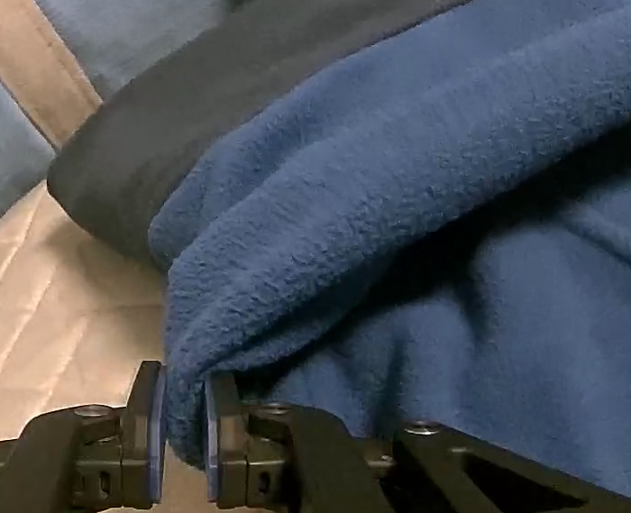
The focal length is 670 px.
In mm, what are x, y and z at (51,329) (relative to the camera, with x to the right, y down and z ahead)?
(-115, 33, 278)

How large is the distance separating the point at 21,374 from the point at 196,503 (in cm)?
12.6

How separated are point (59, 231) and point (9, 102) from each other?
7.4cm

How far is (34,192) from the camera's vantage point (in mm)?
352

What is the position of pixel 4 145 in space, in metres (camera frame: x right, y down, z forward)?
(-0.164, -0.059, 0.327)

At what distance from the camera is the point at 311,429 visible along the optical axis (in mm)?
98

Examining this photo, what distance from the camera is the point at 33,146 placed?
1.106 ft

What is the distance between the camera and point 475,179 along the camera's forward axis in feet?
0.466

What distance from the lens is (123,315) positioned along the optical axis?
0.870ft

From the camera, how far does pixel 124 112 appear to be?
0.255 m

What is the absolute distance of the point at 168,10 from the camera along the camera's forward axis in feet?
1.111

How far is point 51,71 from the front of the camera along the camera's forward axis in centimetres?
32.2

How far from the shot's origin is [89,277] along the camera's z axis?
0.950 ft

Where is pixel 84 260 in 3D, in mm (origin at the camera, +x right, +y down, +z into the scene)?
(-107, 2, 299)
